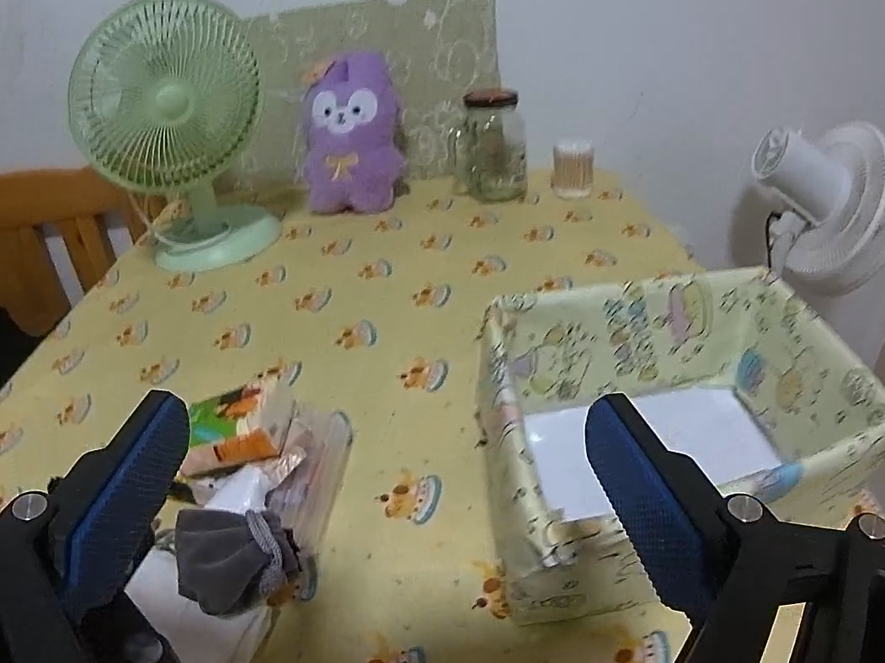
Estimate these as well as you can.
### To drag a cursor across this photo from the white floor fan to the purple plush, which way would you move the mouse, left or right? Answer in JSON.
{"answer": "left"}

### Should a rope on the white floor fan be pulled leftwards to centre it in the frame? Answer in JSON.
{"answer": "yes"}

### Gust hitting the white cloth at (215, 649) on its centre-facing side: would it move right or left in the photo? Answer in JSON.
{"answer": "left"}

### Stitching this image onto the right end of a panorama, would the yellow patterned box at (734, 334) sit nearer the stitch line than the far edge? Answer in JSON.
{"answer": "no"}

